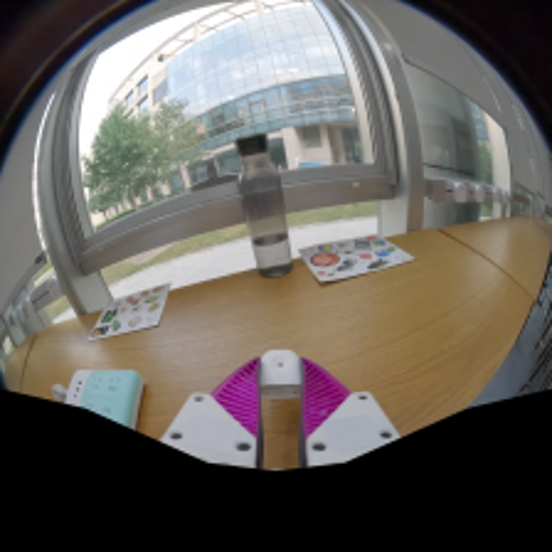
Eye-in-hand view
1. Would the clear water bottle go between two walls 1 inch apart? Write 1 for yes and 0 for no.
0
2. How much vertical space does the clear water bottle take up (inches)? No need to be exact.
As it sits, the clear water bottle is 9 inches tall.
